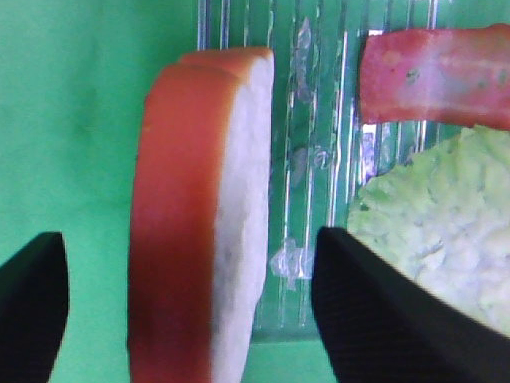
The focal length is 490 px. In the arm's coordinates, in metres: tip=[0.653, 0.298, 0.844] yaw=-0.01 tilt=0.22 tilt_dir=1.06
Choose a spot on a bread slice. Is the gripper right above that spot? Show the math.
Bread slice: at (199, 216)
Spot straight below the gripper: (187, 264)
Gap right in the image ≈ 0.000 m
Gap up in the image ≈ 0.018 m
Image right, in the arm's axes = (cos(yaw), sin(yaw)) = (cos(-0.01), sin(-0.01)) = (1.000, -0.010)
Image up, in the arm's axes = (-sin(yaw), cos(yaw)) = (0.010, 1.000)
Move = gap right × image right + gap up × image up = 0.000 × (1.000, -0.010) + 0.018 × (0.010, 1.000) = (0.000, 0.018) m
New position = tip + move = (0.653, 0.298) + (0.000, 0.018) = (0.653, 0.316) m
Distance to move = √(0.000² + 0.018²) = 0.018 m
Lined up (within 0.02 m)? 0.018 < 0.02, so yes
